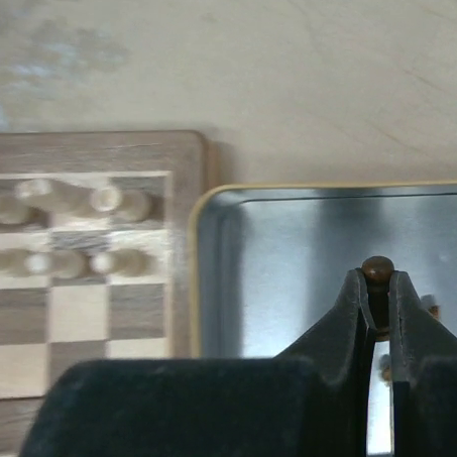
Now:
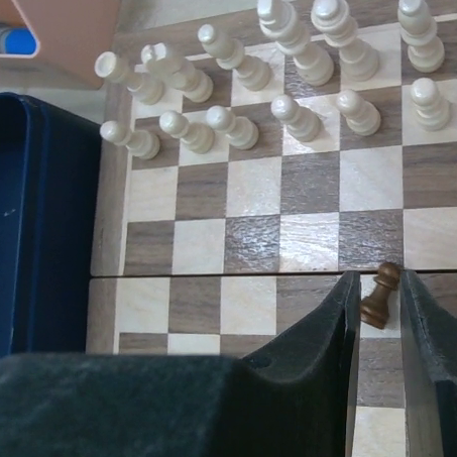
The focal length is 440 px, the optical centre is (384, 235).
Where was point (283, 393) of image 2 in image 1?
on the gripper
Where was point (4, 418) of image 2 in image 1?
on the gripper
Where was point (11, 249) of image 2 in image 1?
out of view
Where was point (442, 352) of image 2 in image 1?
on the gripper
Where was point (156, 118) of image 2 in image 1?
out of view
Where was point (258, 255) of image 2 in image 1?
out of view
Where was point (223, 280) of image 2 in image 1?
out of view
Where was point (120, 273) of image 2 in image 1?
out of view
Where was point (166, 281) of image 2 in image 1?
out of view
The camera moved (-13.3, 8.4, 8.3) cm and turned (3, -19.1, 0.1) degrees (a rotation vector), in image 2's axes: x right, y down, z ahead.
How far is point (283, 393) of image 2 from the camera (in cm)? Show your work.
In image 1: it moves with the camera, so can't triangulate
Depth by eye ≈ 4.6 cm
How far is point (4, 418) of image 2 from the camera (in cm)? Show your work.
In image 1: it moves with the camera, so can't triangulate
Depth by eye ≈ 3.1 cm
